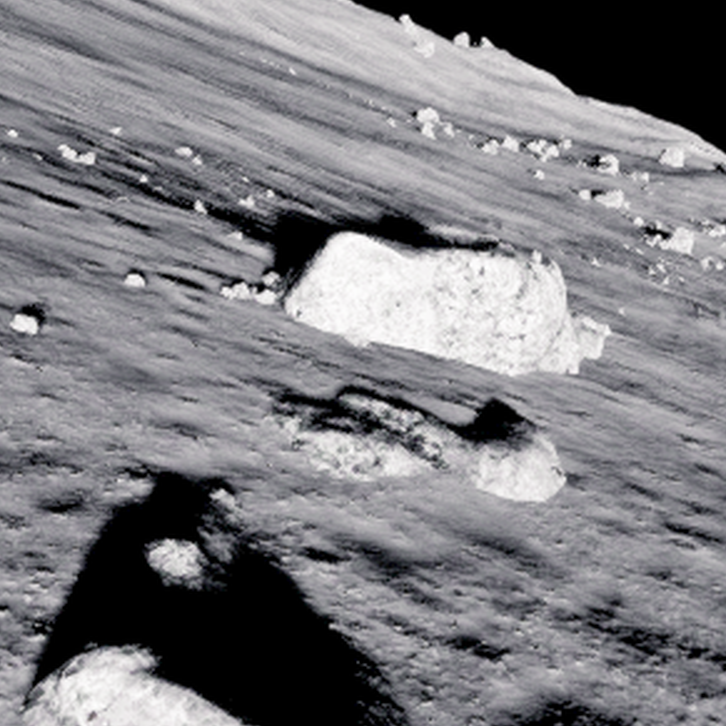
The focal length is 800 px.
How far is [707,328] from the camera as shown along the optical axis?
91.1ft

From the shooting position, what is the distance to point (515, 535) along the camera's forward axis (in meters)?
9.75

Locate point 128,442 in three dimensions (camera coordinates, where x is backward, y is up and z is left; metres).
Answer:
(-9.07, -0.80, 2.31)

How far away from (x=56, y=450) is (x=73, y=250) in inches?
232

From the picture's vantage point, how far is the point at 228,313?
43.9ft

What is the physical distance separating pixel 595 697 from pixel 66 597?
4610mm

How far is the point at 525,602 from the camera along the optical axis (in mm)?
8495

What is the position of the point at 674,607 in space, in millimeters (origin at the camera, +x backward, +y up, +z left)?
(-9302, -2980, -3805)

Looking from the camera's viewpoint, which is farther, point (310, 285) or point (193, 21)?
point (193, 21)

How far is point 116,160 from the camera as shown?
65.5ft

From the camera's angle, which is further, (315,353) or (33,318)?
(315,353)

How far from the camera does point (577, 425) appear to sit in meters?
14.2

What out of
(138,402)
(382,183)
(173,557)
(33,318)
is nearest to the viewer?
(173,557)

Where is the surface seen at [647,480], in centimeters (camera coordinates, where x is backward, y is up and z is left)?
(-1287, -198, -481)

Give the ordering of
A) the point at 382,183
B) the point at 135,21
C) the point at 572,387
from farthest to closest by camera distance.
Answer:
the point at 135,21, the point at 382,183, the point at 572,387

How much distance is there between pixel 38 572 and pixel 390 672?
9.49 ft

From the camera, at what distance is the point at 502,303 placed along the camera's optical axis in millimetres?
14454

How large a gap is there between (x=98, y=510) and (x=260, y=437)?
2.40 m

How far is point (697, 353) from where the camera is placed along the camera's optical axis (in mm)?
23958

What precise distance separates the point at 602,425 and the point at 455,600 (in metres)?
7.52

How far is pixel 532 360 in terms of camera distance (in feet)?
52.1

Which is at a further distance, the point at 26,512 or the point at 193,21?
the point at 193,21

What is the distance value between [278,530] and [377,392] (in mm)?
4267
